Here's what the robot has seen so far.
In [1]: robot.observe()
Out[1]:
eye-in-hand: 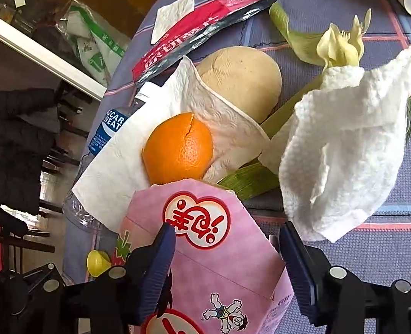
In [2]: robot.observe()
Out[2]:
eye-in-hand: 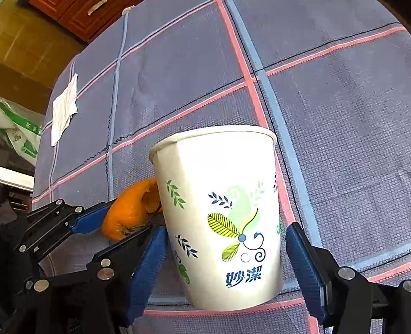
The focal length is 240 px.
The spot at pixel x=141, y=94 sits 10 in from the camera.
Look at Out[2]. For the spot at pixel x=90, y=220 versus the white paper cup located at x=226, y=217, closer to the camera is the white paper cup located at x=226, y=217.
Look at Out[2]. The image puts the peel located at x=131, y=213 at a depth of 6 in.
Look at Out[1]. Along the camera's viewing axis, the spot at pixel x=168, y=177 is 7 in out.
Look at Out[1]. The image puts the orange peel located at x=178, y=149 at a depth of 7 in.
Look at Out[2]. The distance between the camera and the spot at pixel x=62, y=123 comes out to 13 in.
